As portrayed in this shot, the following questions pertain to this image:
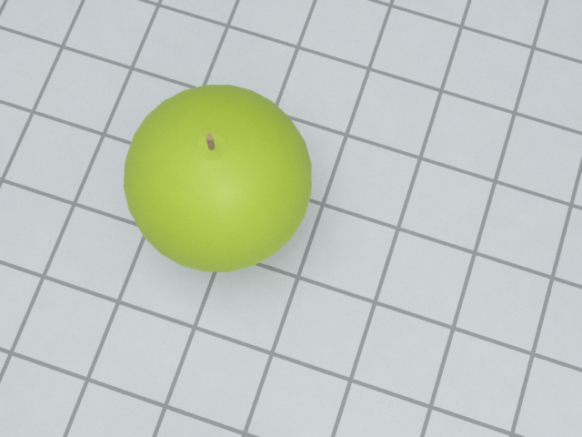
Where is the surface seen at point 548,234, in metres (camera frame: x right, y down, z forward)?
(0.114, 0.007, 0.404)

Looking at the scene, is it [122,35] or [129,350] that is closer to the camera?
[129,350]

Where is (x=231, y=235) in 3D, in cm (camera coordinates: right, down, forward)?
(-2.2, 0.6, 34.4)

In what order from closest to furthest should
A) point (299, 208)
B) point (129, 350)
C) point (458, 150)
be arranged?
point (299, 208) < point (129, 350) < point (458, 150)

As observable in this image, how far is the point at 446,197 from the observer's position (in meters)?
0.41

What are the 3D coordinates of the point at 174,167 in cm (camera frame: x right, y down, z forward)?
(-4.3, -1.9, 34.0)

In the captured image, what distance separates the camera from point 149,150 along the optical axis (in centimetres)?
34.7

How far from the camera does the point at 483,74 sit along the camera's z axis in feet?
1.40

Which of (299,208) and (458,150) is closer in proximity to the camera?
(299,208)

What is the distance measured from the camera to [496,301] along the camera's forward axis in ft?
1.30

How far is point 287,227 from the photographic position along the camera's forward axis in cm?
35.8

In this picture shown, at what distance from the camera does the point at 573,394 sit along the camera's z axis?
0.38 meters

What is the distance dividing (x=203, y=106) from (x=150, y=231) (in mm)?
52

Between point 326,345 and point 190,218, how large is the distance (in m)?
0.09

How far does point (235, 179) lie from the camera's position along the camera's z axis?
33.9 centimetres

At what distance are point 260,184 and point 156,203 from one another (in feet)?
0.13

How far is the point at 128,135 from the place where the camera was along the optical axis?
417 millimetres

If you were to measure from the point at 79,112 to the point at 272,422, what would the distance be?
166 mm

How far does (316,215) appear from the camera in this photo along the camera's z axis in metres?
0.41

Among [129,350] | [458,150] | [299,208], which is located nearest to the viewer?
[299,208]

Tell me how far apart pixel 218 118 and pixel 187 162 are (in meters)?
0.02

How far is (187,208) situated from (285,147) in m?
0.04
